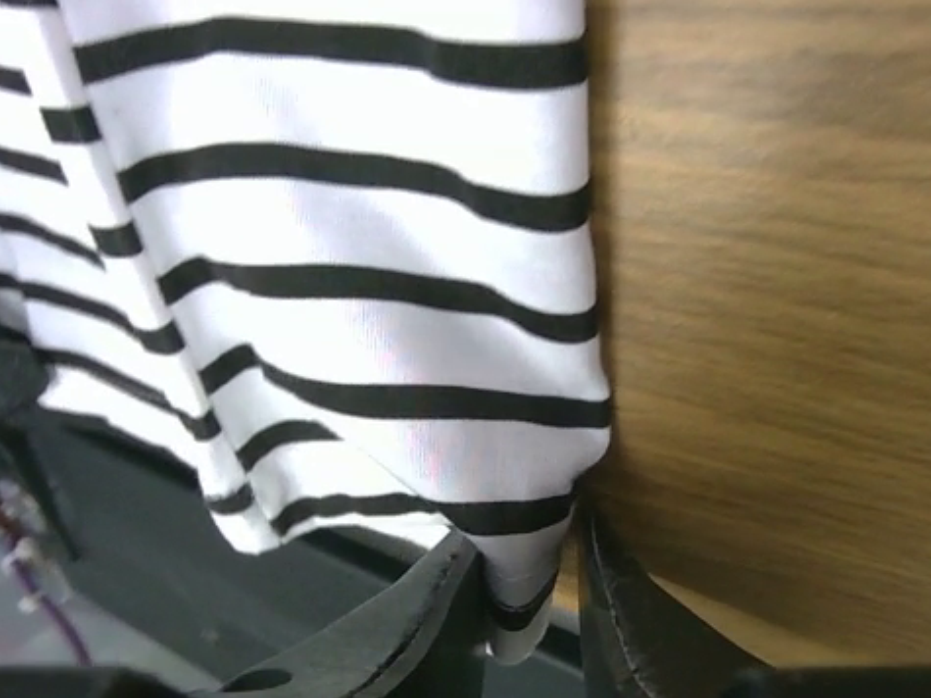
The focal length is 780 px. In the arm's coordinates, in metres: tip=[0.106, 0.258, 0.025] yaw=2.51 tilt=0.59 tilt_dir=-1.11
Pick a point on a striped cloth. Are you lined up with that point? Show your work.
Striped cloth: at (271, 200)
Where the gripper would land: (533, 537)
Gap right in the picture ~ -0.041 m
Gap up in the picture ~ 0.061 m
Picture right, in the arm's axes = (cos(yaw), sin(yaw)) = (cos(2.51), sin(2.51)) = (-0.807, 0.590)
Picture up, in the arm's axes = (-sin(yaw), cos(yaw)) = (-0.590, -0.807)
Move = gap right * picture right + gap up * picture up = -0.041 * (-0.807, 0.590) + 0.061 * (-0.590, -0.807) = (-0.003, -0.073) m
New position = tip + move = (0.106, 0.258) + (-0.003, -0.073) = (0.103, 0.185) m
Distance to move = sqrt((-0.003)**2 + (-0.073)**2) = 0.073 m
Lined up (within 0.02 m)? 0.073 >= 0.02, so no
